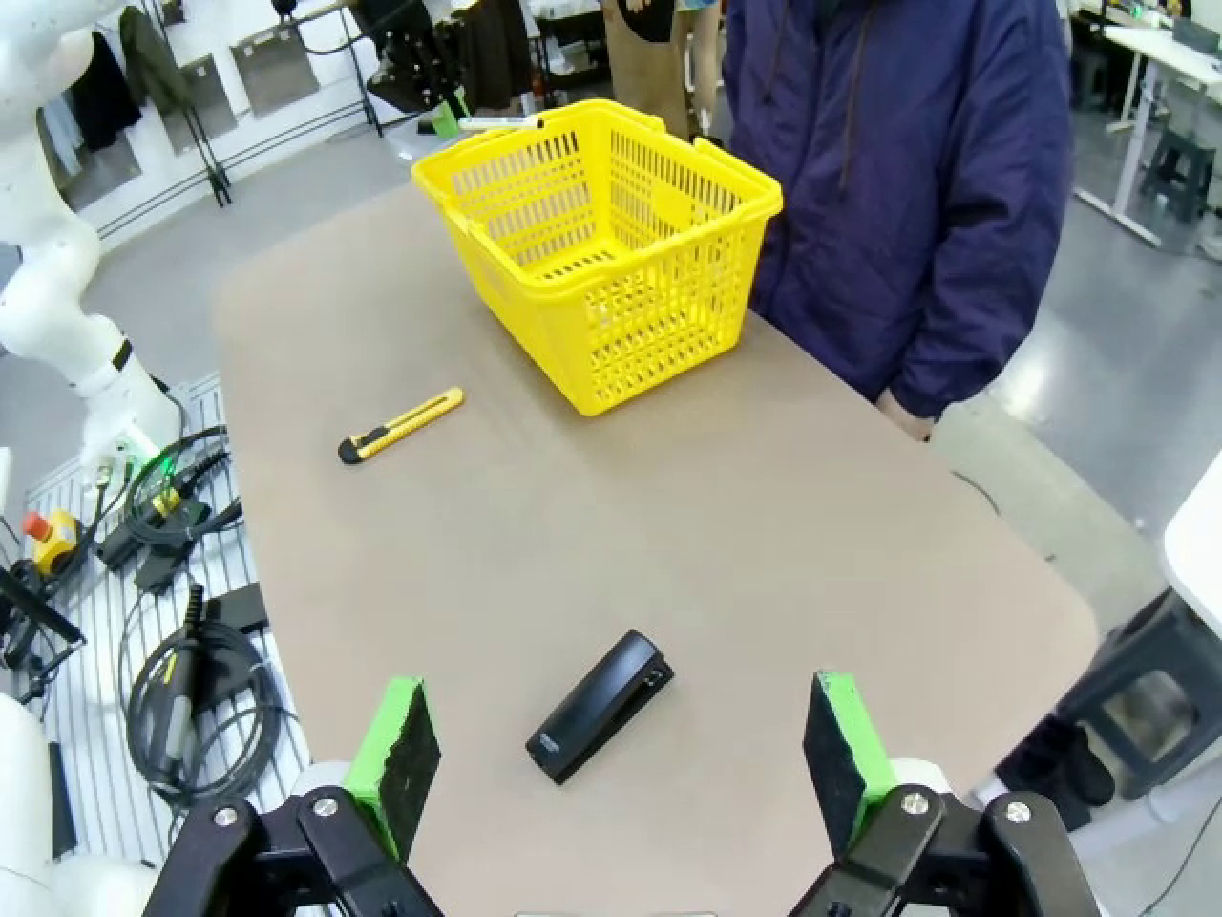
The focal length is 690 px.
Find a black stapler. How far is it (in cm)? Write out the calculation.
Location: (602, 705)
Opposite edges: (538, 766), (657, 647)
Span in the image = sqrt((657 - 538)^2 + (766 - 647)^2) = 168 px
Real span: about 11.5 cm
Distance = focal length * real span / span in the image = 690 * 11.5 / 168 = 47.2 cm
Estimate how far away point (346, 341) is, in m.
0.824
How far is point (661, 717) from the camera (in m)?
0.480
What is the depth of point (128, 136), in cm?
293.4
